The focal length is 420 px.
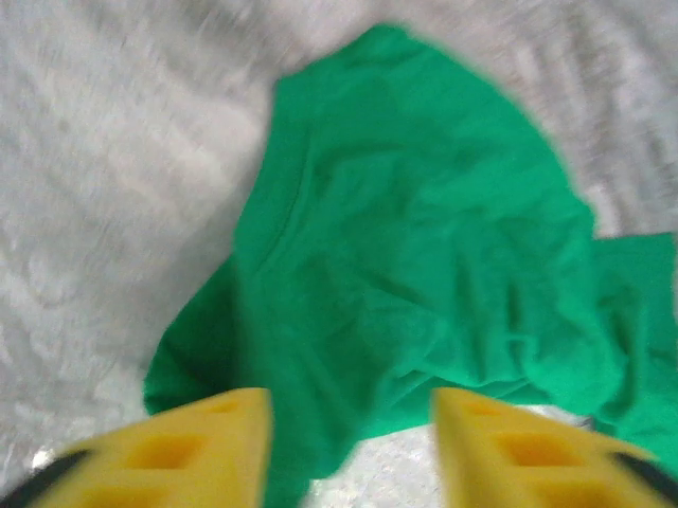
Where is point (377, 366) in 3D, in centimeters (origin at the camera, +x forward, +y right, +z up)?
(22.3, 1.8, -6.0)

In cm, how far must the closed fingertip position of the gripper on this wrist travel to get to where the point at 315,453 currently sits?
13.2

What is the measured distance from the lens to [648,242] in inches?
17.04

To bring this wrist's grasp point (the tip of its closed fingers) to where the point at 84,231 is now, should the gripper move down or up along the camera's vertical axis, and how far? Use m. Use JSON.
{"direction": "up", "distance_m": 0.045}

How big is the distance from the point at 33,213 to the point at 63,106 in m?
0.046

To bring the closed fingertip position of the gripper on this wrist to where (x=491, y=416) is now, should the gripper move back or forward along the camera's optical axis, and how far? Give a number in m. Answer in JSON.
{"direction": "back", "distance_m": 0.018}

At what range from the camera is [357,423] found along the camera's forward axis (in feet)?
0.701

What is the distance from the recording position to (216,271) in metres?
0.203

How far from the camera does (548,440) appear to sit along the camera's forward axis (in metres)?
0.069

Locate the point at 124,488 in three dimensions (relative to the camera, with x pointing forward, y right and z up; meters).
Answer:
(0.059, -0.031, -0.034)

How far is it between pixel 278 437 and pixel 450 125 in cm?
21.1

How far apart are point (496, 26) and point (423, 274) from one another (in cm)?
19.9

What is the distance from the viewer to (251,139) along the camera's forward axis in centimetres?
21.1

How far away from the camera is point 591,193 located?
376mm

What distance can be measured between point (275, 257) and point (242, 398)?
0.431 ft

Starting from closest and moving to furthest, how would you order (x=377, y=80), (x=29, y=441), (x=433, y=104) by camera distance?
(x=29, y=441) → (x=377, y=80) → (x=433, y=104)

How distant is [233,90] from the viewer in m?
0.205

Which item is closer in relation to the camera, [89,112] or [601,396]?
[89,112]

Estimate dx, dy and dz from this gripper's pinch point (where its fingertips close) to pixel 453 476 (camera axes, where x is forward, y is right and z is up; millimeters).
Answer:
(-18, 19, -5)

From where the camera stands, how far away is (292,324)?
0.214 meters

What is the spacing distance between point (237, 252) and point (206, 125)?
63mm

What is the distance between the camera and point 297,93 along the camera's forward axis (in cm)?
21.3

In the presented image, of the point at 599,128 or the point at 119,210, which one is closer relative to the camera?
the point at 119,210

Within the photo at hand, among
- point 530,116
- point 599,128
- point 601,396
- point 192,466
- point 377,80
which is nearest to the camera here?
point 192,466

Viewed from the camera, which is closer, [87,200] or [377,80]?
[87,200]

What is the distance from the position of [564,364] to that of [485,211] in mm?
127

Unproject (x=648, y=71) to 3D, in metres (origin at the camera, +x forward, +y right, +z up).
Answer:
(0.429, 0.318, 0.191)
